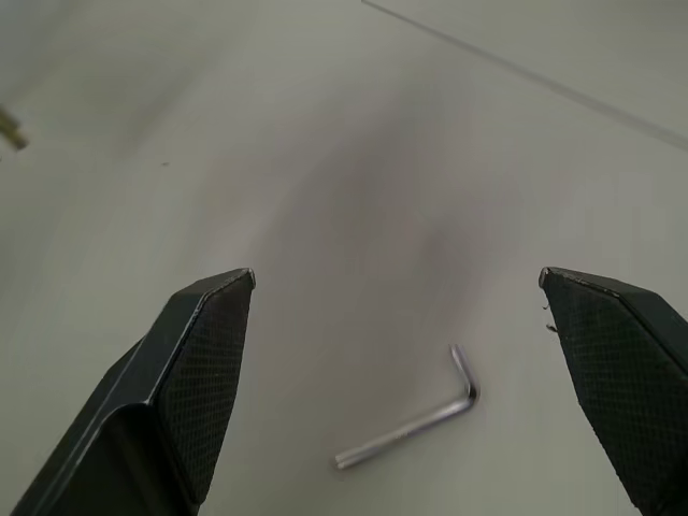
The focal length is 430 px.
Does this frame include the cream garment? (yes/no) No.
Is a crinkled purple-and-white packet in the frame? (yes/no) No.
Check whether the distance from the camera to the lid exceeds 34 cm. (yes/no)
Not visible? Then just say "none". none
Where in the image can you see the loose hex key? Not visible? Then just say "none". (434, 417)
